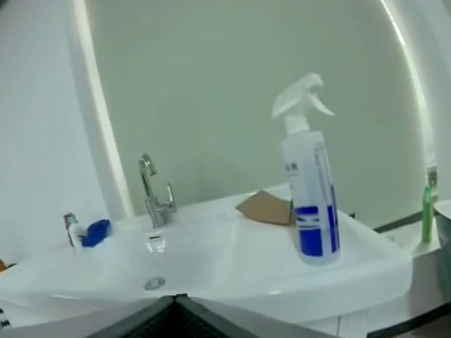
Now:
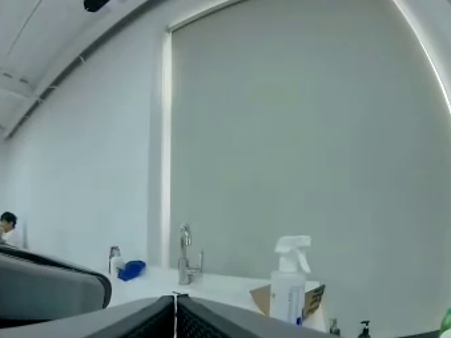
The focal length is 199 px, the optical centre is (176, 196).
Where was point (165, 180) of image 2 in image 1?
[105, 126]
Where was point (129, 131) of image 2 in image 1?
[51, 81]
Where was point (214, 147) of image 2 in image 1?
[152, 75]
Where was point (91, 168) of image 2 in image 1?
[17, 140]
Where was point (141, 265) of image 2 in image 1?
[105, 224]
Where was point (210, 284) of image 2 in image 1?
[188, 215]
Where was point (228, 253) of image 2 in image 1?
[195, 183]
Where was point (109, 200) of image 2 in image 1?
[48, 166]
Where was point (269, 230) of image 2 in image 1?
[232, 147]
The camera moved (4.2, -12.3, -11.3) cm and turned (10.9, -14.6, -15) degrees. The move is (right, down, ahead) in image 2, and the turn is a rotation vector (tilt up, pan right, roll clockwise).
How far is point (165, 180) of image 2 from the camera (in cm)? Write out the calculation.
Match in image 1: (105, 126)
Lens distortion: too large to triangulate
Depth by eye ≈ 120.1 cm
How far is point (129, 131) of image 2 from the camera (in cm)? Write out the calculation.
Match in image 1: (51, 81)
Lens distortion: too large to triangulate
Depth by eye ≈ 121.2 cm
